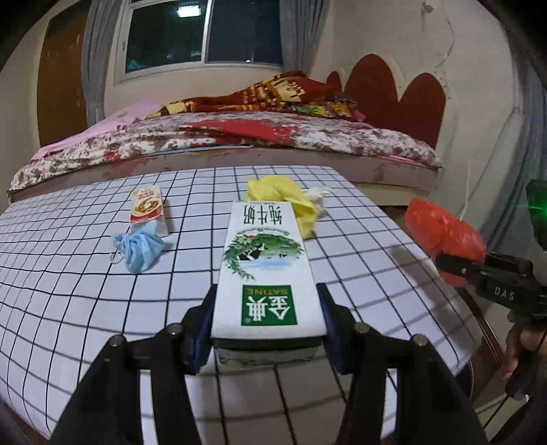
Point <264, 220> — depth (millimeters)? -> around 150 mm
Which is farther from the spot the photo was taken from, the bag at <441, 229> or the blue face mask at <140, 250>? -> the blue face mask
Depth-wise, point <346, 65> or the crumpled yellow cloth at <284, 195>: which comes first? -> the crumpled yellow cloth at <284, 195>
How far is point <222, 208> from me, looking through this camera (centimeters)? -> around 32.5 cm
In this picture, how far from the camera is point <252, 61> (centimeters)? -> around 146.2 cm
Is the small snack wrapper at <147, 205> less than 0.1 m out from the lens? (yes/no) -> no
